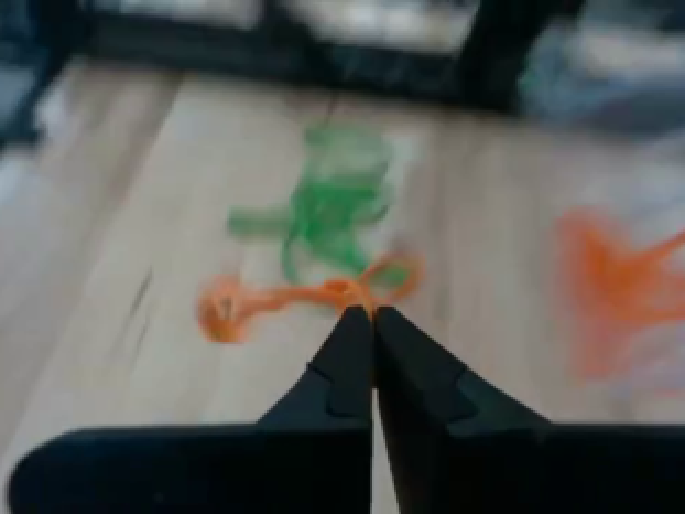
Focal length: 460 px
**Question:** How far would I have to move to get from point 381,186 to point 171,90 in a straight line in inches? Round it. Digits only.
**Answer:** 8

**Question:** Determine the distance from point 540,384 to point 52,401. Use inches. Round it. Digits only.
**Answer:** 10

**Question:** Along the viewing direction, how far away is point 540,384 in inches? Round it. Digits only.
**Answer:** 10

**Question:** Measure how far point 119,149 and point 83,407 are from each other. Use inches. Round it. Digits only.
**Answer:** 7

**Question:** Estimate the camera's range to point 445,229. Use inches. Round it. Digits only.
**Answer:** 13

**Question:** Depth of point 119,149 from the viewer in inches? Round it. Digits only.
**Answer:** 13

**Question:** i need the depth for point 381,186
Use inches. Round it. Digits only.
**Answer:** 13

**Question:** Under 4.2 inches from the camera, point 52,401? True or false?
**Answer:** false

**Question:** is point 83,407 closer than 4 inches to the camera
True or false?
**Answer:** false

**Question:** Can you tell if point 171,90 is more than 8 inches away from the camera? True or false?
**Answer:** true

